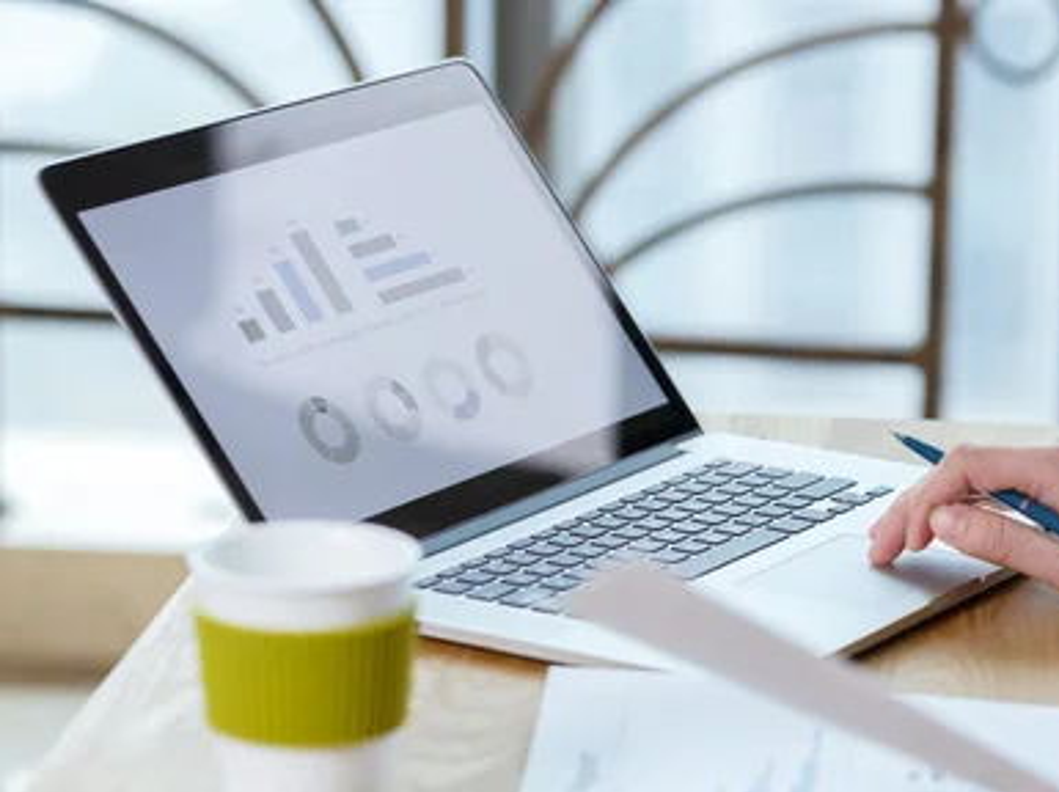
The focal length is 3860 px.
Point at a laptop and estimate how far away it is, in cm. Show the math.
Position in the image: (463, 375)
Endpoints: (67, 160), (892, 631)
Apparent size = √((892 − 67)² + (631 − 160)²) = 950 px
Actual size ≈ 46.3 cm
Distance = focal length × actual size ÷ apparent size = 3860 × 46.3 ÷ 950 = 188.1 cm
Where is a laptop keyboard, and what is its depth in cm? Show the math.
Position in the image: (661, 532)
Endpoints: (419, 587), (887, 488)
Apparent size = √((887 − 419)² + (587 − 488)²) = 478 px
Actual size ≈ 23.3 cm
Distance = focal length × actual size ÷ apparent size = 3860 × 23.3 ÷ 478 = 188.2 cm
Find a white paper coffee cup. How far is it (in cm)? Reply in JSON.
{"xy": [306, 691], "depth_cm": 145.3}
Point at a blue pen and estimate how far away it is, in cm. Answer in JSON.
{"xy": [1030, 510], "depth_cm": 184.3}
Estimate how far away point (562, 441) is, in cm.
195.6
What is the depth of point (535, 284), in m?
1.984
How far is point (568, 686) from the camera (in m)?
1.681
